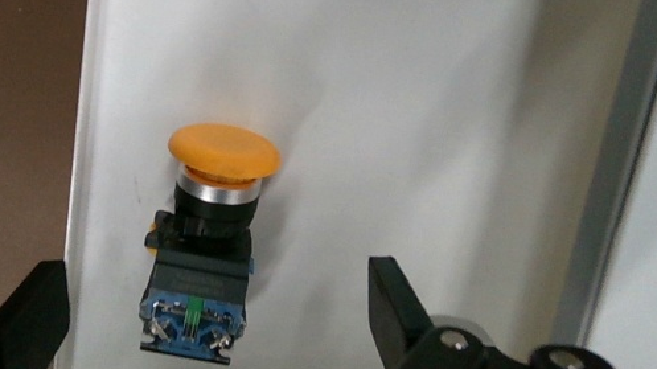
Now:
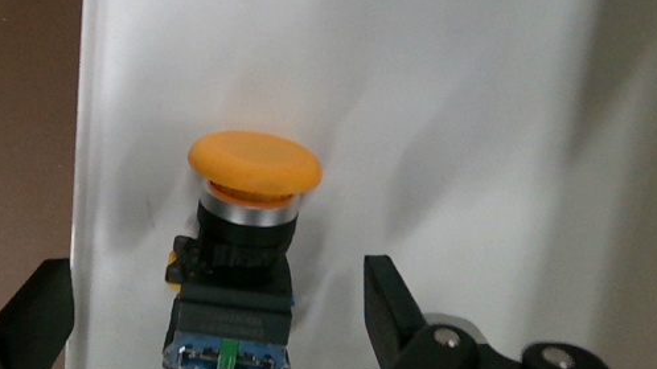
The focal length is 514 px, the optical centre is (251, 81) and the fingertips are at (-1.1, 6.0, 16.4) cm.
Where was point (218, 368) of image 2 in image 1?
[185, 321]
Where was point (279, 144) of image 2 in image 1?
[247, 136]
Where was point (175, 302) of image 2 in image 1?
[153, 265]
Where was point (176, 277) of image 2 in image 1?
[153, 243]
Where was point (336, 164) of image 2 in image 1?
[296, 156]
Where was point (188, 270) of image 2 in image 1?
[164, 238]
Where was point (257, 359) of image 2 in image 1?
[218, 315]
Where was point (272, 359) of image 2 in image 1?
[231, 316]
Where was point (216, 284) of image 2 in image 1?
[186, 251]
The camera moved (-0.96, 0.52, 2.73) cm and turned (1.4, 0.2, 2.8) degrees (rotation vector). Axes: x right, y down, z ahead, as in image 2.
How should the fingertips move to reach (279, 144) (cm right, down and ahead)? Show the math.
Match in image 1: (247, 136)
Lens distortion: small
Corrected for the turn = (247, 136) rotated by (-1.4, -0.2, -2.8) degrees = (248, 149)
Parallax in x = 248 - 279 = -31 px
Pixels from centre = 248 - 251 = -3 px
Depth = (focal length × move right - pixels from centre × move ahead) / parallax = (514 × (-0.96) - (-3) × 2.73) / (-31) = (-493.44 - (-8.19)) / (-31) = -485.25 / (-31) = 15.7 cm
Right of the camera = (x - centre x) × depth / focal length = (279 - 251) × 15.7 / 514 = 0.9 cm
Down from the camera = (y - centre y) × depth / focal length = (144 - 81) × 15.7 / 514 = 1.9 cm
From the fingertips = (right, down, depth) - fingertips = (0.9, 1.9, 15.7) - (-1.1, 6.0, 16.4) = (2.0, -4.1, -0.7) cm
Between the fingers? no
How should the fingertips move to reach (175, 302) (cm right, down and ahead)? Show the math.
Match in image 1: (153, 265)
Lens distortion: small
Corrected for the turn = (153, 265) rotated by (-1.4, -0.2, -2.8) degrees = (160, 284)
Parallax in y = 284 - 302 = -18 px
Pixels from centre = 284 - 81 = 203 px
Depth = (focal length × move down - pixels from centre × move ahead) / parallax = (514 × 0.52 - 203 × 2.73) / (-18) = (267.28 - 554.19) / (-18) = -286.91 / (-18) = 15.9 cm
Right of the camera = (x - centre x) × depth / focal length = (175 - 251) × 15.9 / 514 = -2.4 cm
Down from the camera = (y - centre y) × depth / focal length = (302 - 81) × 15.9 / 514 = 6.8 cm
From the fingertips = (right, down, depth) - fingertips = (-2.4, 6.8, 15.9) - (-1.1, 6.0, 16.4) = (-1.3, 0.8, -0.5) cm
Between the fingers? yes
